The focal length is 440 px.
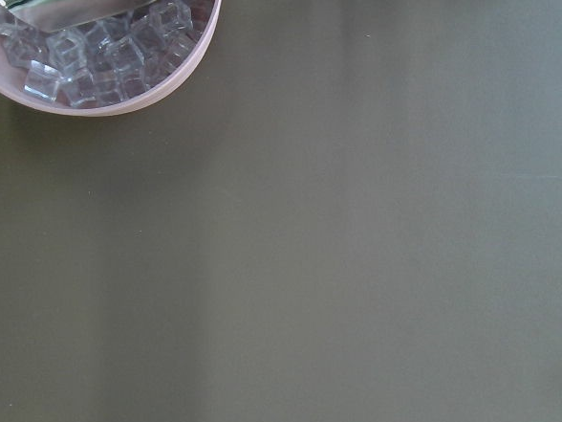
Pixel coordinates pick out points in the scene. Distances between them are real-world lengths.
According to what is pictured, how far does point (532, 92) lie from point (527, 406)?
28.0 cm

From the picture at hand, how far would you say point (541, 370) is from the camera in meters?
0.396

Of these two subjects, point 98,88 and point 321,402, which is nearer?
point 98,88

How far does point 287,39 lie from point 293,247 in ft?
0.611

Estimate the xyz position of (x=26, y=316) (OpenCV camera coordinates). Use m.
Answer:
(-0.228, 0.094, 0.390)

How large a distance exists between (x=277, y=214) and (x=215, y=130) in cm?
9.4

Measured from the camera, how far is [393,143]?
39.7cm

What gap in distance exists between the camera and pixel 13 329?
389 millimetres

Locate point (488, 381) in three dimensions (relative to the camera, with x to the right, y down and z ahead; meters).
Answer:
(0.185, 0.151, 0.395)

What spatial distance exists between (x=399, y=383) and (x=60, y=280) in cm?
31.5

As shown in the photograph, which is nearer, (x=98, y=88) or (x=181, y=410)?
(x=98, y=88)

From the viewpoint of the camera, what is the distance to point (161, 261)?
393mm

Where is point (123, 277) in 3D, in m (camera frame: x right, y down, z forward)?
(-0.140, 0.059, 0.392)

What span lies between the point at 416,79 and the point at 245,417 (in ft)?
1.108

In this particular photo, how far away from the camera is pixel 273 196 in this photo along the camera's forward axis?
1.296 ft

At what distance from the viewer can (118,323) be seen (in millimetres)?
391

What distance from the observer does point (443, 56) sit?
1.310 feet

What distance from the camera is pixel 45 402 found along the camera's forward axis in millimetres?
389

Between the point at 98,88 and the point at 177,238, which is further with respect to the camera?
the point at 177,238

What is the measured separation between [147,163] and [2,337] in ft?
0.665

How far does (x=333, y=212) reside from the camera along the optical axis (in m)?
0.396
